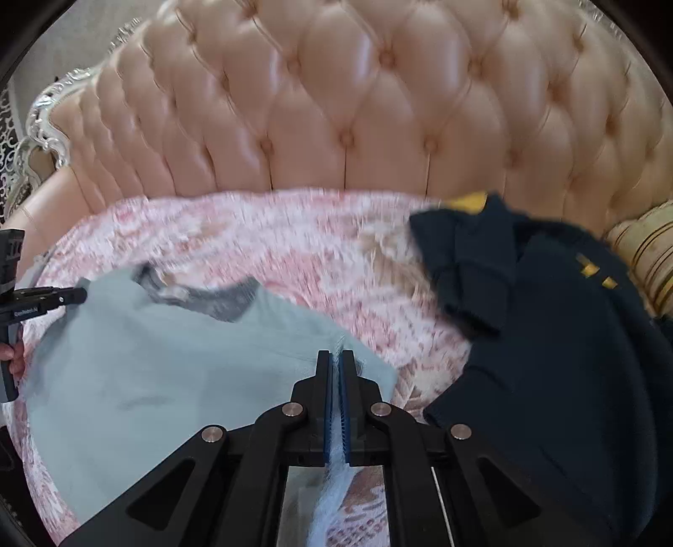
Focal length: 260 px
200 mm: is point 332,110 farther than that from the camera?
yes
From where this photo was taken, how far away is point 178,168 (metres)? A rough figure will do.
Roughly 0.48 m from the viewpoint.
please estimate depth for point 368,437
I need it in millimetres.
It's roughly 68 mm from the lens.
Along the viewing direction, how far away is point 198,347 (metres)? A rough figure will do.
Estimated at 0.16 m.
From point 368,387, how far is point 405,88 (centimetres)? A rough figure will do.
Around 42 cm.
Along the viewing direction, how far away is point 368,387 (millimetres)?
Estimated at 91 mm.
